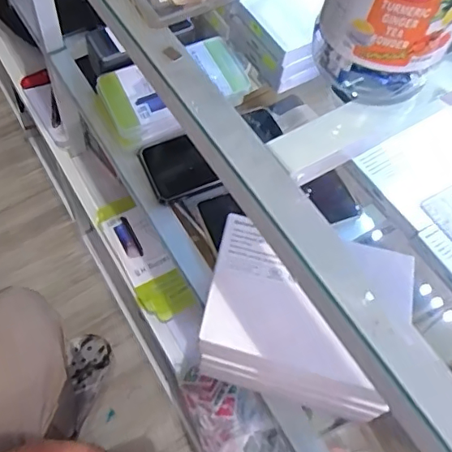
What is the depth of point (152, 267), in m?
0.761
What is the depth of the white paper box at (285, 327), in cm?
43.3
